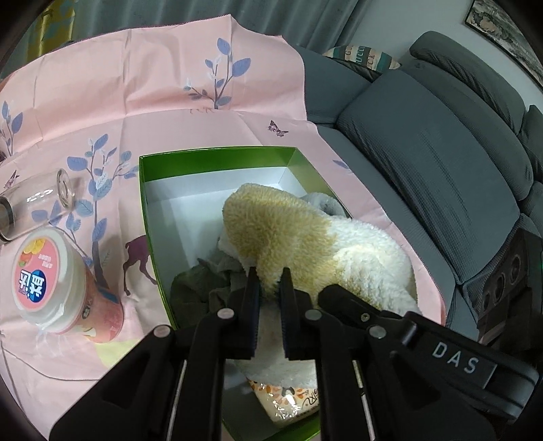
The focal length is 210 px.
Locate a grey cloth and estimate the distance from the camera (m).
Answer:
(204, 285), 0.166 m

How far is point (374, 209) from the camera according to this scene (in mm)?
397

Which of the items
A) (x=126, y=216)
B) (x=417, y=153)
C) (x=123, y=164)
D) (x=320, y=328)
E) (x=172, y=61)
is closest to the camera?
(x=320, y=328)

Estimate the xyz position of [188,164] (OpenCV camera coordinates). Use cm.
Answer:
(-8.9, -6.1, 20.4)

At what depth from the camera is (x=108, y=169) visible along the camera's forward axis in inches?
8.86

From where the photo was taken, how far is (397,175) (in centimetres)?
48.7

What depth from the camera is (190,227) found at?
0.720 feet

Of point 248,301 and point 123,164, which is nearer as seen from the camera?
point 248,301

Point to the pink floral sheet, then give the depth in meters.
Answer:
(170, 85), 0.334 meters

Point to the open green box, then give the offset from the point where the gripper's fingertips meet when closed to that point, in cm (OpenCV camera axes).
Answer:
[217, 158], offset (-6.0, -10.5, 8.7)

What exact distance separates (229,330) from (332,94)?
708 mm

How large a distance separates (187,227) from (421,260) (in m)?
0.459

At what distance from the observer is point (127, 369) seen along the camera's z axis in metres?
0.042

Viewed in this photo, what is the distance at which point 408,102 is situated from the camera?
46.5cm

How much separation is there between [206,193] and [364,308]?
0.221 metres

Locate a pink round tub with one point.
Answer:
(51,282)

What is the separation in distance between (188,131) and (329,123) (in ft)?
1.639

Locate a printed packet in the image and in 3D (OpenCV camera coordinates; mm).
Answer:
(288, 397), at (12, 123, 107)

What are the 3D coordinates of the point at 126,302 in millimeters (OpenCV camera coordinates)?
(-136, 75, 149)

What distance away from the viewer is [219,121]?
14.80 inches

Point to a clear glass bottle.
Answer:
(34, 200)

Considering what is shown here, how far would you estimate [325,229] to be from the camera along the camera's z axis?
0.377 ft

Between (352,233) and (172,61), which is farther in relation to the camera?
(172,61)
